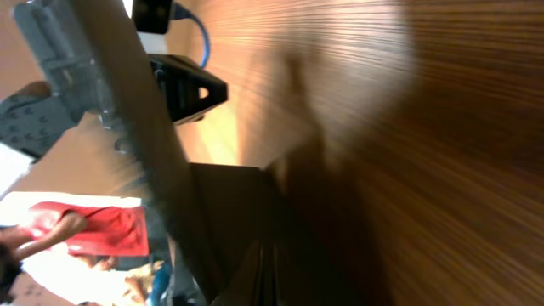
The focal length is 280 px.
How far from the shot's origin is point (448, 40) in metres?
0.13

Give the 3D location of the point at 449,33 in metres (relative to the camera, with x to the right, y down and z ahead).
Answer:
(0.087, -0.058, 0.133)

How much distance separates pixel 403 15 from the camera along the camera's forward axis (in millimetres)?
157

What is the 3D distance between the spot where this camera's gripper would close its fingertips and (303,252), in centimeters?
10.7

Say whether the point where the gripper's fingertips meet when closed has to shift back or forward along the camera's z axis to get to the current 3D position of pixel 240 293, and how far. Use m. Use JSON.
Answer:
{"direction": "back", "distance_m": 0.035}

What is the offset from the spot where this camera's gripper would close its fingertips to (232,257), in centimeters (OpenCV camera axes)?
(-2.3, 3.2, 8.0)

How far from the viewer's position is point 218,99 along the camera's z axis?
8.66 inches

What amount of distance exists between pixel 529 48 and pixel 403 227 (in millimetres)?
95

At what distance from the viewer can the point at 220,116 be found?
17.72 inches

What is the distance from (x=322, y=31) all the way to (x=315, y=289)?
0.624ft

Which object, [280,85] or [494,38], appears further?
[280,85]

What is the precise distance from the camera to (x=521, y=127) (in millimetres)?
106

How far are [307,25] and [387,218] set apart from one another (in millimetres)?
176

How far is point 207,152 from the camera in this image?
502 millimetres

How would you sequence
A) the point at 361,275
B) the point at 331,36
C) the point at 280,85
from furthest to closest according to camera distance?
the point at 280,85, the point at 331,36, the point at 361,275

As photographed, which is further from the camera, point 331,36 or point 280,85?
point 280,85

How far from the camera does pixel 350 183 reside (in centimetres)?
18.4

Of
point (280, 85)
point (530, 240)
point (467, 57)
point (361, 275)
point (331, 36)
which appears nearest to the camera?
point (530, 240)

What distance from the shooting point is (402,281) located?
146 millimetres

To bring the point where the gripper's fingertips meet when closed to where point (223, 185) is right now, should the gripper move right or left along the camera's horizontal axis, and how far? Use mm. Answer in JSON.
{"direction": "left", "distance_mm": 40}

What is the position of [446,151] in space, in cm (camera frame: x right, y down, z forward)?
(8.5, 0.0, 13.1)

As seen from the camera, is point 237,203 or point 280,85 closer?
point 237,203

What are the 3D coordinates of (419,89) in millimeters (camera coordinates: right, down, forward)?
(79, -33, 145)

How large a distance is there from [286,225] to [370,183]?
0.08 meters

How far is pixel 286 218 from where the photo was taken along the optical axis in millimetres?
227

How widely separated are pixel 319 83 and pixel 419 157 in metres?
0.11

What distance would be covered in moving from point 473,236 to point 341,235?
0.08 metres
